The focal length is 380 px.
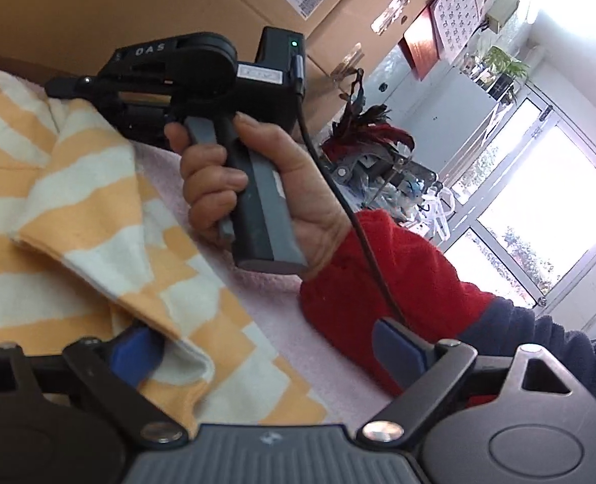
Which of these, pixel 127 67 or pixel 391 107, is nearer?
pixel 127 67

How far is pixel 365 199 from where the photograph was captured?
0.666 metres

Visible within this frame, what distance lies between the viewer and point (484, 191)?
2.086 metres

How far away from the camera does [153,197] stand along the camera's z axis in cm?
21.9

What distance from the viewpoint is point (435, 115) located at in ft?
3.664

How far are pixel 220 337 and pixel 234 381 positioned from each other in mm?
21

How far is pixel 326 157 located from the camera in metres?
0.662

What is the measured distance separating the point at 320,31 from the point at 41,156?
392 mm

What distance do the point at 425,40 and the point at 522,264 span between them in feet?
5.802

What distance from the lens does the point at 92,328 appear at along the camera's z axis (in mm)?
132

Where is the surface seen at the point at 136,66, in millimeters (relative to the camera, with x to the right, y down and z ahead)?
(-94, -103, 190)

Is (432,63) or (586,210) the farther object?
(586,210)

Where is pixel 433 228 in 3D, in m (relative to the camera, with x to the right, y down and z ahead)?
(0.398, -0.037, 1.057)

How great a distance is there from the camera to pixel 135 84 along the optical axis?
203 mm

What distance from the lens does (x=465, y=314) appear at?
0.239 metres

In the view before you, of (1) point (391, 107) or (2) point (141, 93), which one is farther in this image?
(1) point (391, 107)

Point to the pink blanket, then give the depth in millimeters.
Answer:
(292, 328), 240 millimeters

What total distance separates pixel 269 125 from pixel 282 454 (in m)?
0.195
